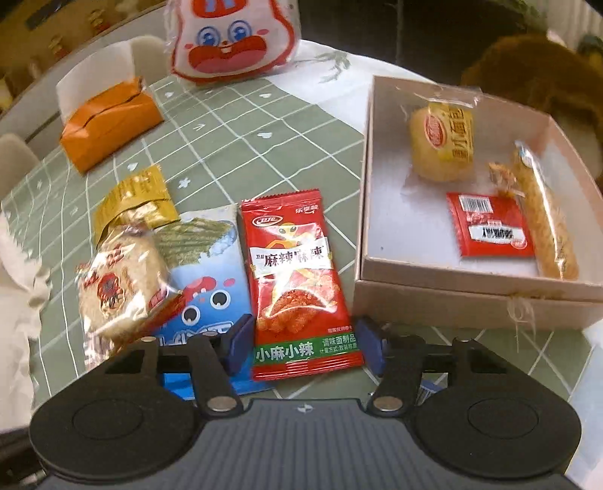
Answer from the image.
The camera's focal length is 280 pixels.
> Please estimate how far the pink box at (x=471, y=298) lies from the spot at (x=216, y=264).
about 15.8 cm
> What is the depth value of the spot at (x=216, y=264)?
about 18.7 cm
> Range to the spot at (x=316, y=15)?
about 188.1 cm
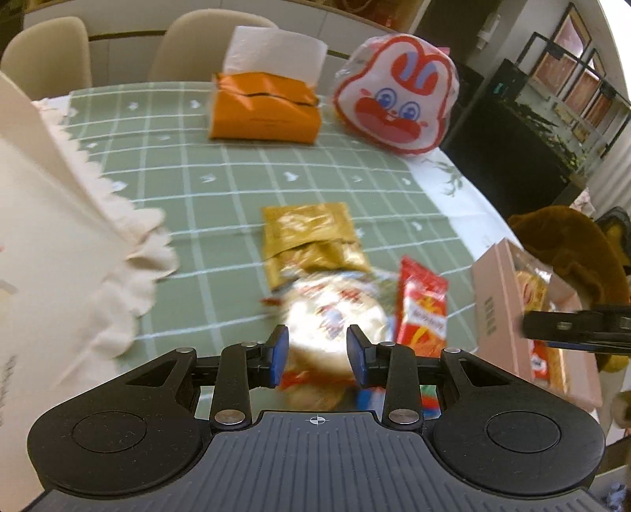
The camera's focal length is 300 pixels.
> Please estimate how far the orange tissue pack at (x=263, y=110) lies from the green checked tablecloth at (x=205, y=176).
about 12.0 cm
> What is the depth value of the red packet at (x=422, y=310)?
about 25.8 cm
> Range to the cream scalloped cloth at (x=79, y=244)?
about 15.7 cm
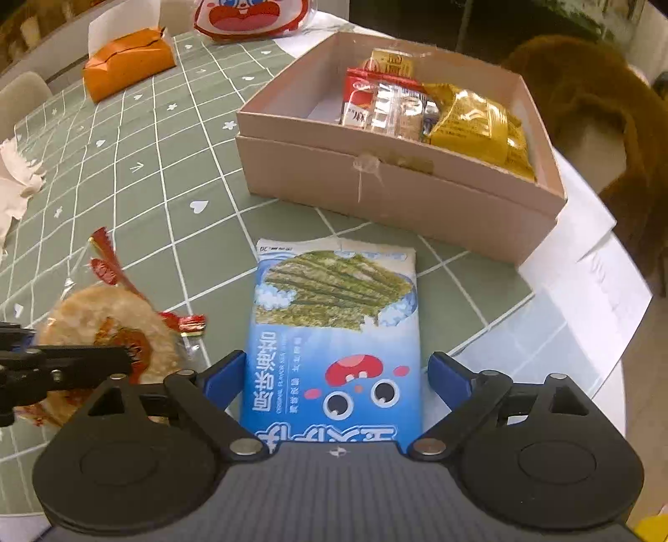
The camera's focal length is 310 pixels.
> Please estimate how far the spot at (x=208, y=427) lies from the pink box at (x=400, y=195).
about 15.7 cm
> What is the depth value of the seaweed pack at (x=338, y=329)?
about 13.8 cm
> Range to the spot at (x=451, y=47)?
about 172.6 cm
